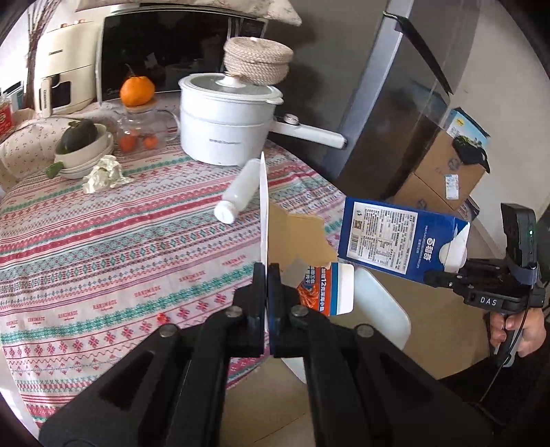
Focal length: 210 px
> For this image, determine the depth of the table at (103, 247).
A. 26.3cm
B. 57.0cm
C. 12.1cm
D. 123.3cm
A.
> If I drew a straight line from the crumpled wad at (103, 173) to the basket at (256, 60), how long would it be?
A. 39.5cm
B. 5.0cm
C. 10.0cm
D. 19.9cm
A.
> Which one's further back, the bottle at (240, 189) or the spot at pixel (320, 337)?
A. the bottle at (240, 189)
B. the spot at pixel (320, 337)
A.
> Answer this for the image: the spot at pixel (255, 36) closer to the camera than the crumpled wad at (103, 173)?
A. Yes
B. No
B.
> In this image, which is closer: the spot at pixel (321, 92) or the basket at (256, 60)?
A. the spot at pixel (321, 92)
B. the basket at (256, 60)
B.
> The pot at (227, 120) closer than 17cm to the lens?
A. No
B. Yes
A.
